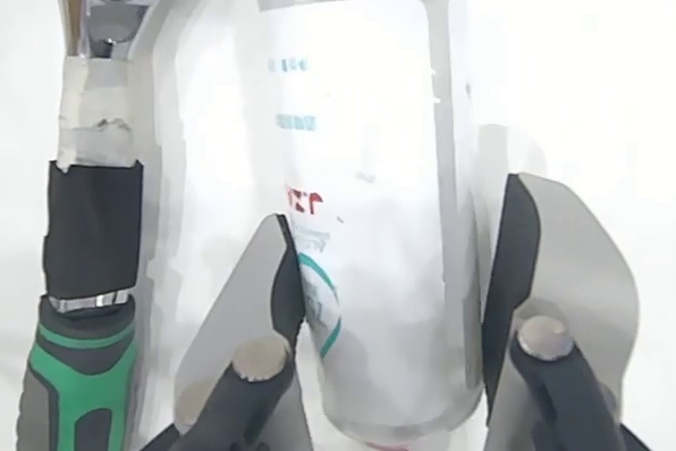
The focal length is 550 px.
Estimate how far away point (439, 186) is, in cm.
10.3
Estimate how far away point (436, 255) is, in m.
0.103
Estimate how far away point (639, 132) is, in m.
0.131
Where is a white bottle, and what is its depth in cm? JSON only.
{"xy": [368, 39], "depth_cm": 9.9}
